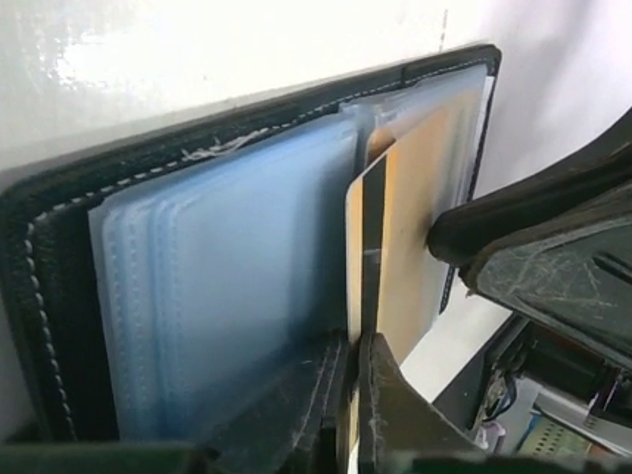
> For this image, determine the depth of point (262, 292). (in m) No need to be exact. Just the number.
0.11
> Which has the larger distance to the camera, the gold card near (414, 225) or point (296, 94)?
gold card near (414, 225)
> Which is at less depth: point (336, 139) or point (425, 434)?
point (425, 434)
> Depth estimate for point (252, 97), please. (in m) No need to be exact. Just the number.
0.11
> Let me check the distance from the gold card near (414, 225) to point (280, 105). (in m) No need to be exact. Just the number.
0.07
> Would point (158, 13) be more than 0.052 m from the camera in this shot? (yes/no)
yes
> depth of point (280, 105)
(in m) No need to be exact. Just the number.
0.11
